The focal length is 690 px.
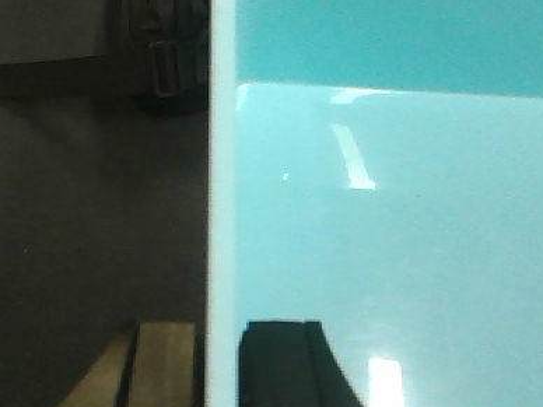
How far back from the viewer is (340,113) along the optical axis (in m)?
0.234

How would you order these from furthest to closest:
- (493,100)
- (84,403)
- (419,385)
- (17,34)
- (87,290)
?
(17,34)
(87,290)
(493,100)
(419,385)
(84,403)

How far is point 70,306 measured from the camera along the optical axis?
1.662 feet

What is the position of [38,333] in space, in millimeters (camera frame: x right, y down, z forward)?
(-167, 94, 489)

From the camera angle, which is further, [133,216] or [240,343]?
[133,216]

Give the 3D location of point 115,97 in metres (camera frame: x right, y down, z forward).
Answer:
(-0.147, -0.100, 0.637)

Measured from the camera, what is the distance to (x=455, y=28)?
226mm

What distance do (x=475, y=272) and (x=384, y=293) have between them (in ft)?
0.093

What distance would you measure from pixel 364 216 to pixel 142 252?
1.145 feet

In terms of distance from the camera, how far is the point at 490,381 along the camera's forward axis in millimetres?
200

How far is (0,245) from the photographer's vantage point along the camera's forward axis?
53.3 centimetres

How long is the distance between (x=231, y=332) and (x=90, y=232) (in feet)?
1.584

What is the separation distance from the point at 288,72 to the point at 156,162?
1.260ft

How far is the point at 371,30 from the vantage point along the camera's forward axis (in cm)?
22.6

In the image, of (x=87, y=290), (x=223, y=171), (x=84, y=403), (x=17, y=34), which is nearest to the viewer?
(x=84, y=403)

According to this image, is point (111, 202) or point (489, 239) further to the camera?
point (111, 202)

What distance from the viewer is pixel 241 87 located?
0.769 feet

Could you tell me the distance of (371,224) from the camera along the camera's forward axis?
8.58 inches

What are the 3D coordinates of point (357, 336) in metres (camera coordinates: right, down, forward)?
(0.024, 0.038, 0.202)

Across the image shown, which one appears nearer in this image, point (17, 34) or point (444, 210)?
point (444, 210)

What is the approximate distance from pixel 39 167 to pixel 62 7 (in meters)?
0.230

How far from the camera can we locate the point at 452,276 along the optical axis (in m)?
0.213

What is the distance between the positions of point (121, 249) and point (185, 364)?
0.466 metres
